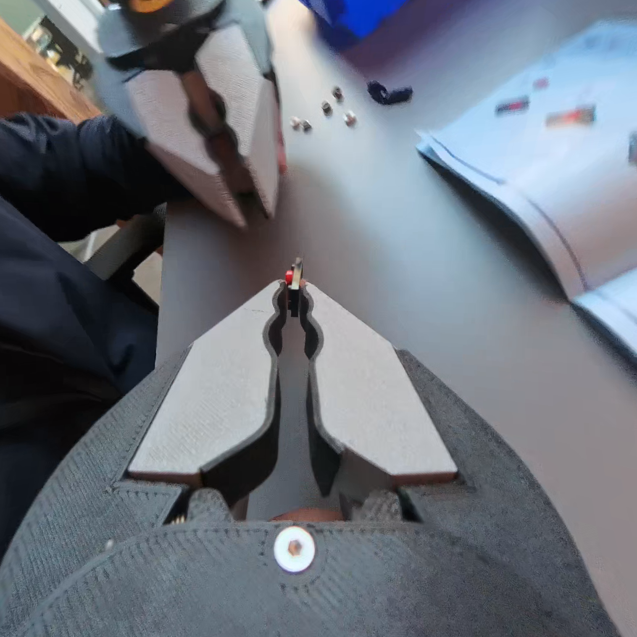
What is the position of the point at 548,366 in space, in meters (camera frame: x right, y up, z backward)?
(0.083, -0.017, -0.130)

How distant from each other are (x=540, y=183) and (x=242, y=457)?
145mm

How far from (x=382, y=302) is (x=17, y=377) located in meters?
0.249

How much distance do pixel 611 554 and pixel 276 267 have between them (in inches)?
7.53

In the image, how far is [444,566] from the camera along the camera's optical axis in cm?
5.0

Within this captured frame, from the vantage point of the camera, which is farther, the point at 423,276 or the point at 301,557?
the point at 423,276

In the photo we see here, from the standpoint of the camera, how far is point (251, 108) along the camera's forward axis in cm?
14.6

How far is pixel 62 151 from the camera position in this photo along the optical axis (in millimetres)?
316

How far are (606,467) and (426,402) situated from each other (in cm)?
7.5

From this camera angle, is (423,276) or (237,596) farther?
(423,276)

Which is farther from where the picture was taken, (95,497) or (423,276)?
(423,276)

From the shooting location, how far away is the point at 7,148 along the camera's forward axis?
28.9 centimetres

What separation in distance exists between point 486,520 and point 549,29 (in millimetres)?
263

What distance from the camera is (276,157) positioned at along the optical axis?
0.497 feet

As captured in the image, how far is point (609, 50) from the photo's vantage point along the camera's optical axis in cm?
16.5

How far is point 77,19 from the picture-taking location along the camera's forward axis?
3448 millimetres

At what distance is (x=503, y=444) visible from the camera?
0.074 m

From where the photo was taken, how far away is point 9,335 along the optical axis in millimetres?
222

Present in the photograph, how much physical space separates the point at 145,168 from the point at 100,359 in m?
0.179

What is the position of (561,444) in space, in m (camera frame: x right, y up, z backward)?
(0.080, -0.042, -0.119)

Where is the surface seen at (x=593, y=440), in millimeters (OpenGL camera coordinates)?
(88, -39, -116)
